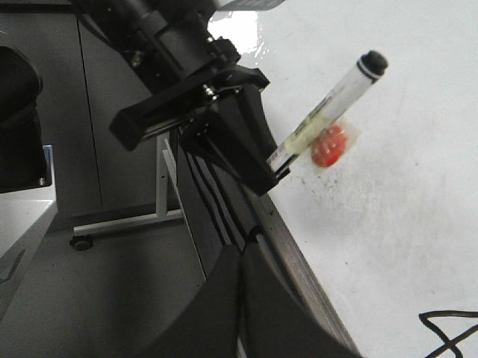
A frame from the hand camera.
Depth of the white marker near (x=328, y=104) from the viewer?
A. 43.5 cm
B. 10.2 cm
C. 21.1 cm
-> C.
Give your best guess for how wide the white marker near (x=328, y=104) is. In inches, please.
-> 0.6 in
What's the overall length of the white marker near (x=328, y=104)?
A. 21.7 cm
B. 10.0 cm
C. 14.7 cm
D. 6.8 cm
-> B.
